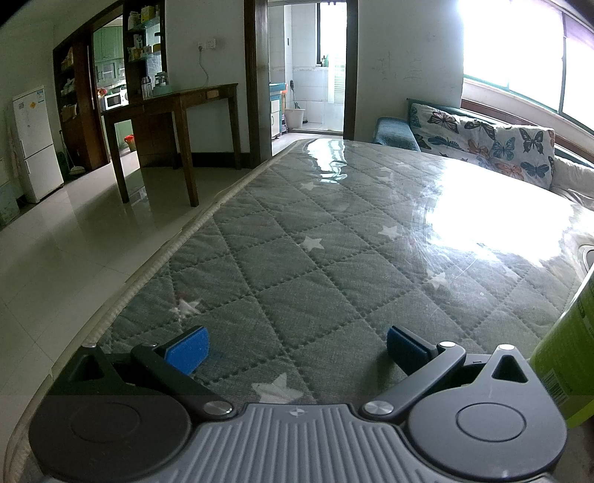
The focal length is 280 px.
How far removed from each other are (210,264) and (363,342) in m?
0.123

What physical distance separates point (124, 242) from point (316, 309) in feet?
5.185

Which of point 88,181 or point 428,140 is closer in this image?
point 428,140

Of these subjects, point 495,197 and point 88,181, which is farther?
point 88,181

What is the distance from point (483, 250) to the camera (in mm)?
216

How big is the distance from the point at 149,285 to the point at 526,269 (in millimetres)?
323

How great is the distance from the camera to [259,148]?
206.3 centimetres

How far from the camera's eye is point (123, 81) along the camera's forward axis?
2.935m

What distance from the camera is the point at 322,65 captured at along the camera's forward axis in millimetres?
3172

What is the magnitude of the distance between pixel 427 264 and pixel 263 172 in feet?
0.807

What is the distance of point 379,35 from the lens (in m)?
1.297

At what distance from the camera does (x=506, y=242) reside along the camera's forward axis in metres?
0.227

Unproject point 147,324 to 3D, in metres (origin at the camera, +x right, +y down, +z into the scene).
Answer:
(-0.095, 0.039, 0.154)

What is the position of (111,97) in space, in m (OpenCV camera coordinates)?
(-2.735, -2.419, 2.815)

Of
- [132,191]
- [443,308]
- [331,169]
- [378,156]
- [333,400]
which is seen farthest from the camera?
[132,191]

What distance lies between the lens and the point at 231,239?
0.743ft

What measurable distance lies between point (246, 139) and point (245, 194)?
1.993 m

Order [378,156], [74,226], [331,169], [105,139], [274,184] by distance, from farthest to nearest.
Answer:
[105,139]
[74,226]
[378,156]
[331,169]
[274,184]

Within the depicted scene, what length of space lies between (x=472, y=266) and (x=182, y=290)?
226 millimetres

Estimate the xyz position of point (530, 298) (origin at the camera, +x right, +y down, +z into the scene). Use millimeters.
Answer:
(189, 30, 164)

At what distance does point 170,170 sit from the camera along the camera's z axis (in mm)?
2256

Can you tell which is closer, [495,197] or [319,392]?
[319,392]

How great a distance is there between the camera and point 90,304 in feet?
3.297
